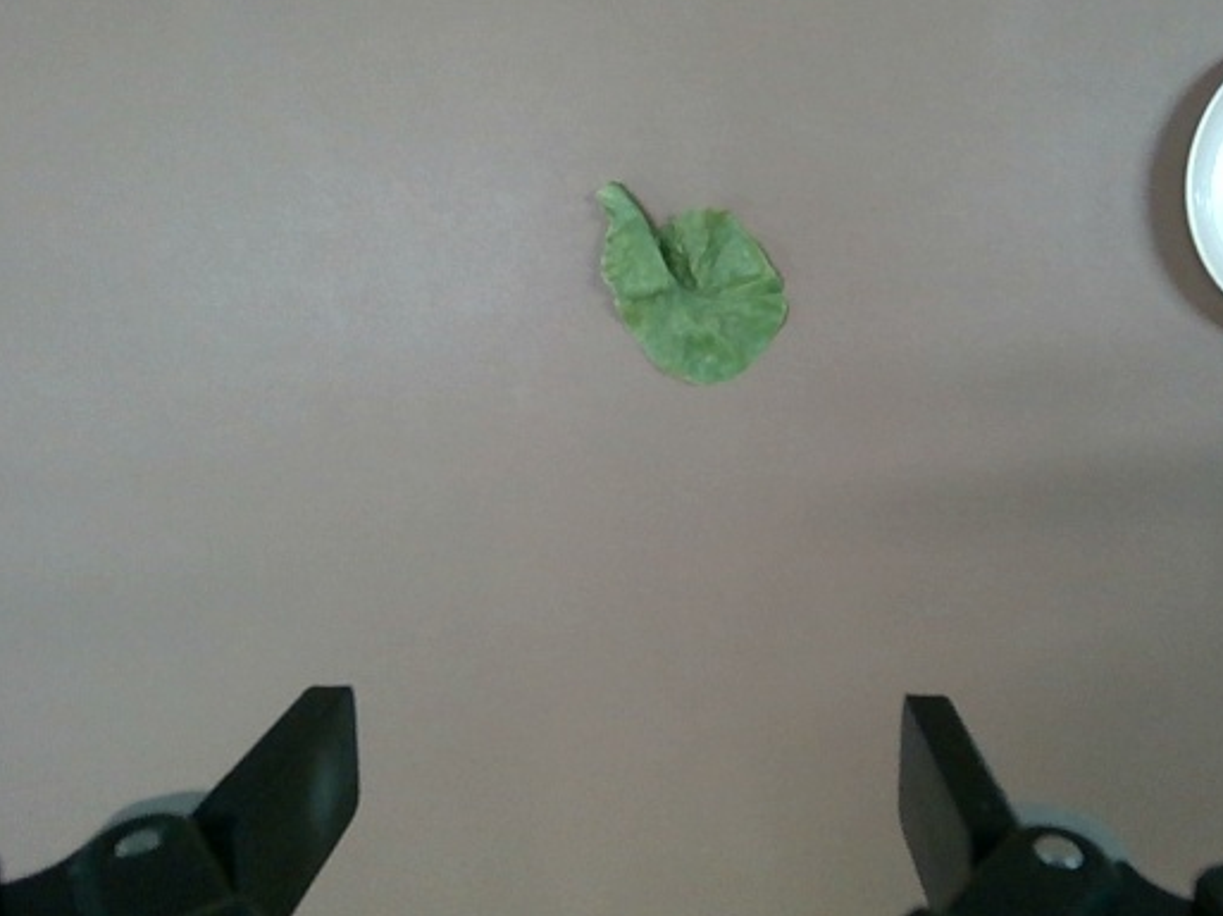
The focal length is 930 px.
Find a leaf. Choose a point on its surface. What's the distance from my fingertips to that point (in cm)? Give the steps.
Where the fingertips would meet: pixel (631, 741), depth ~ 16.4 cm
Leaf: pixel (694, 285), depth ~ 61.0 cm
Ahead = object depth - fingertip depth = 61.0 - 16.4 = 44.6 cm
Right of the fingertips ~ 1.4 cm
Down from the fingertips ~ -13.3 cm
Total distance = sqrt(ahead**2 + right**2 + down**2) = sqrt(44.6**2 + 1.4**2 + (-13.3)**2) = 46.6 cm
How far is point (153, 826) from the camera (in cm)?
11.2
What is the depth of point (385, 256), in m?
0.617
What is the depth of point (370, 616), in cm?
64.4
